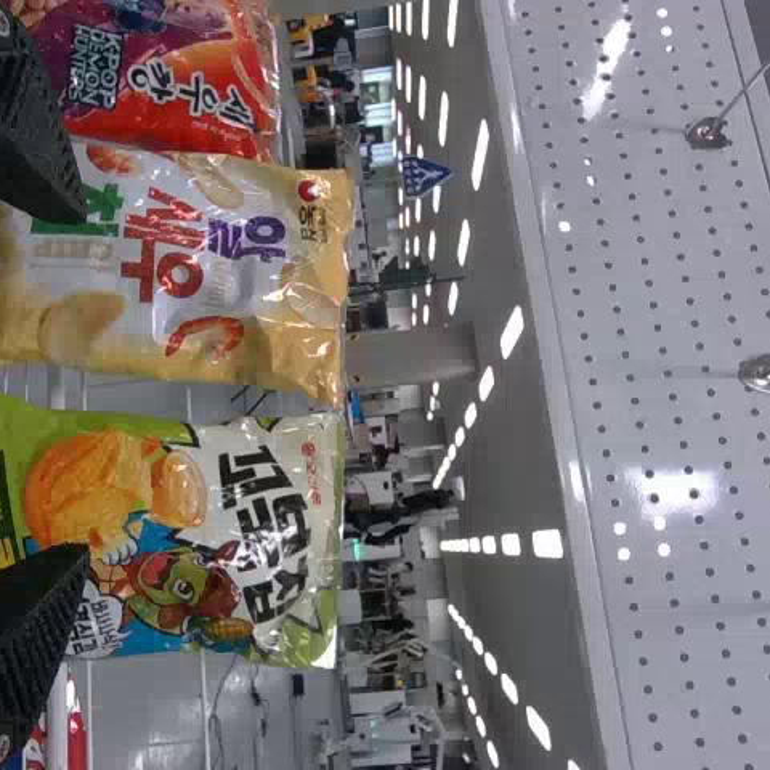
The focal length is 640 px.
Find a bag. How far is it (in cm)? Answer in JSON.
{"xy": [210, 525], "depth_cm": 36.8}
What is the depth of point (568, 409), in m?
0.42
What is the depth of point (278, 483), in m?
0.40
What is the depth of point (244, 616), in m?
0.36
